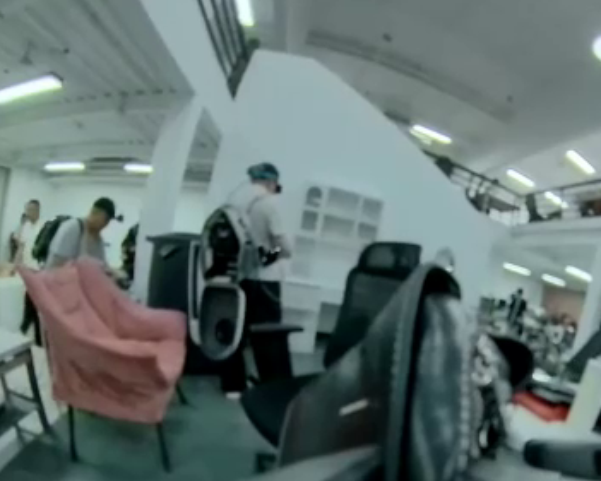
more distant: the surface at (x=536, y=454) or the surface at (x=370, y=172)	the surface at (x=370, y=172)
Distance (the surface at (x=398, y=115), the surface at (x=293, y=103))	389 cm
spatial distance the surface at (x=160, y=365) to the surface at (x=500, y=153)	728 cm
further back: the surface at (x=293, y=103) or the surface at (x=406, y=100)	the surface at (x=406, y=100)
